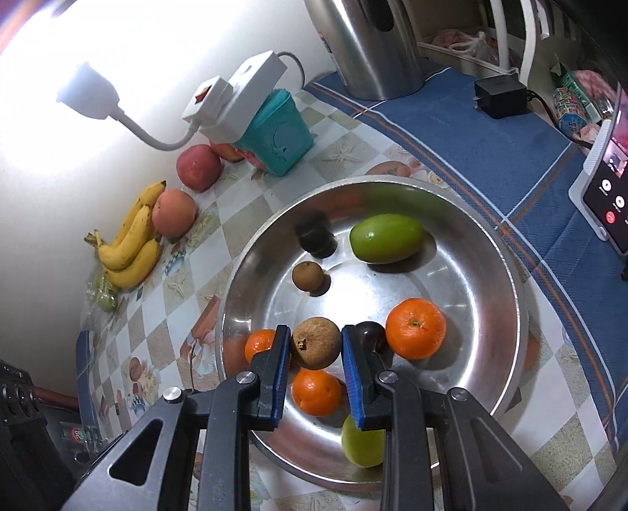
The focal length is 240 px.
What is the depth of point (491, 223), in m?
0.153
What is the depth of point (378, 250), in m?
0.163
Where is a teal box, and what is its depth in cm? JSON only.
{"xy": [278, 137], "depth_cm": 22.8}
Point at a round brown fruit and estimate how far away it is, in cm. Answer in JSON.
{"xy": [317, 339], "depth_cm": 10.9}
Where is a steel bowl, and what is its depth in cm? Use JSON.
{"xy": [465, 270], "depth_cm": 14.9}
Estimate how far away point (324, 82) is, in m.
0.329
